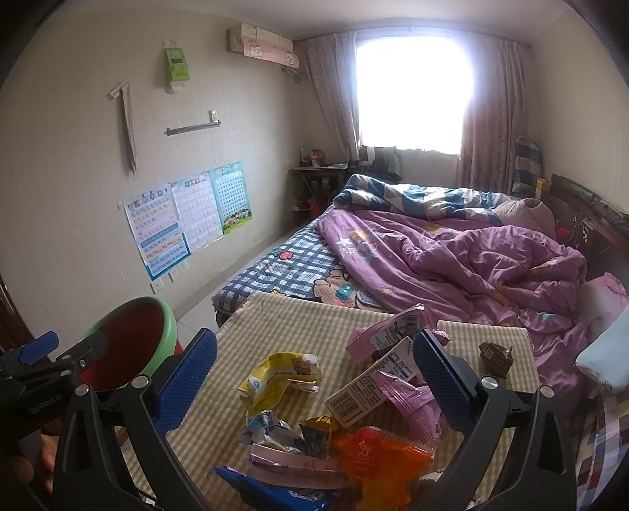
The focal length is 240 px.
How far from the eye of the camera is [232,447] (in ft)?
0.690

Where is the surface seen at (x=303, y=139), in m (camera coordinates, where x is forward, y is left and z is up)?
(2.817, 0.148, 1.619)

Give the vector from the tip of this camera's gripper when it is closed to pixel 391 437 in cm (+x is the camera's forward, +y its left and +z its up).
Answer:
(1.4, -5.7, -9.5)

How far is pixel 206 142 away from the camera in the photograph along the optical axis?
160.3 centimetres

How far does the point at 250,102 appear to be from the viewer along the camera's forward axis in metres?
1.895

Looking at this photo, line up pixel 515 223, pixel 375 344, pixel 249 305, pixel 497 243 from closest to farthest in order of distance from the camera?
pixel 375 344, pixel 249 305, pixel 497 243, pixel 515 223

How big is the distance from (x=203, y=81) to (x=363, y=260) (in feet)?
6.076

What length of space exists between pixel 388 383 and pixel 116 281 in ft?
5.380

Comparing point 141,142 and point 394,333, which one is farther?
point 141,142

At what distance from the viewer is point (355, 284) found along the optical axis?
41.83 inches

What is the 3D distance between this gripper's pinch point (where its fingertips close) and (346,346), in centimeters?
20.3

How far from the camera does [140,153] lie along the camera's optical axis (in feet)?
3.726

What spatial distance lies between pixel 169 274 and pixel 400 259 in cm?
153.9

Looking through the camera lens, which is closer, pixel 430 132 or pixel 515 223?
pixel 515 223

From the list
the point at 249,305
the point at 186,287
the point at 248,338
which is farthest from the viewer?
the point at 186,287

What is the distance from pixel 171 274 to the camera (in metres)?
1.555

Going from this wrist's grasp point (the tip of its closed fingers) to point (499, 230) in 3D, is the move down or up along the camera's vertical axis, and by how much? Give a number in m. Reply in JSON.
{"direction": "up", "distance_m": 0.215}

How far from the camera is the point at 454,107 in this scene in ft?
6.144

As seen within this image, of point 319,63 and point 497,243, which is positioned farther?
point 319,63

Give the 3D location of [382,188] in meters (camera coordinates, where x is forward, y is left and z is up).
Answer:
(1.673, -0.494, 0.561)

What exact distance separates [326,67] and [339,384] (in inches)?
122.12

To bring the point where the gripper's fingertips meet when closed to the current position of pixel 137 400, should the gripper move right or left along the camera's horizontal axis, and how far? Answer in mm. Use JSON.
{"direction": "left", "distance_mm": 55}

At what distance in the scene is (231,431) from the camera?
0.750 ft

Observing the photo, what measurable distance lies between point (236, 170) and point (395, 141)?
1.764 m

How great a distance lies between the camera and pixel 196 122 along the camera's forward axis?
4.777 feet

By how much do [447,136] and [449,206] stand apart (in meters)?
1.380

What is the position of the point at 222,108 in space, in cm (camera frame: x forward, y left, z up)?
(163.4, 79.1, 133.3)
